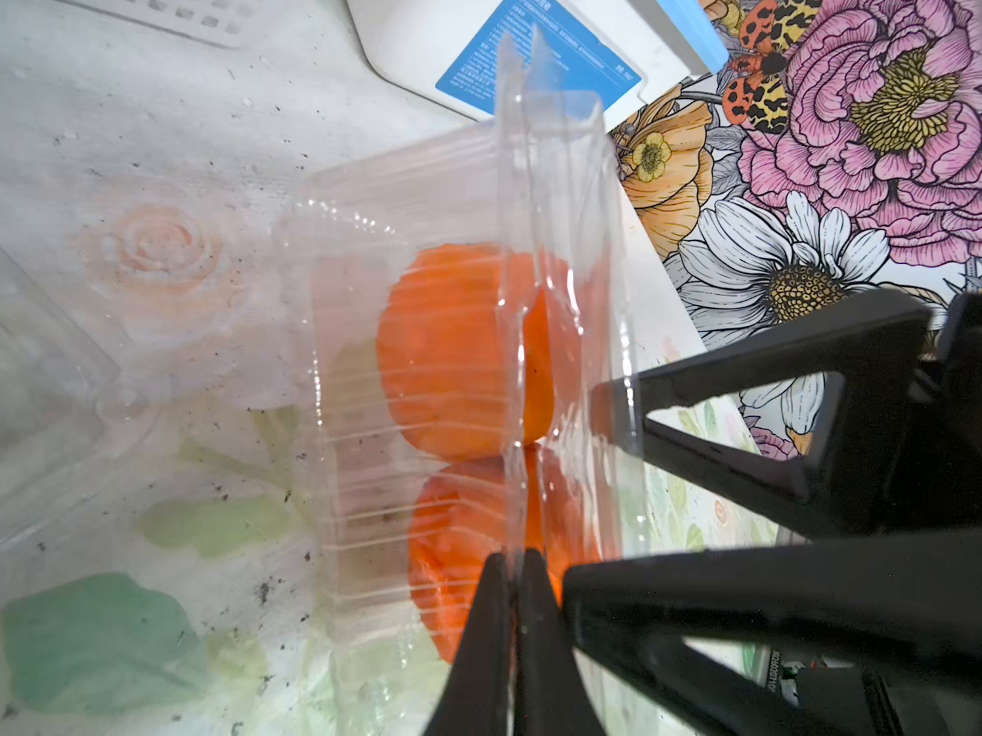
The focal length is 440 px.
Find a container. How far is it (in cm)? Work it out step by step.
Location: (617, 15)
Edges: (360, 39), (718, 39)
Span in the image = 718 - 360 = 358 px
Real span: about 28.7 cm
Depth = focal length * real span / span in the image = 440 * 28.7 / 358 = 35.3 cm
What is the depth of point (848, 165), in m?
0.53
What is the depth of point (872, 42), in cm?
50.3
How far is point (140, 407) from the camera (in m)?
0.15
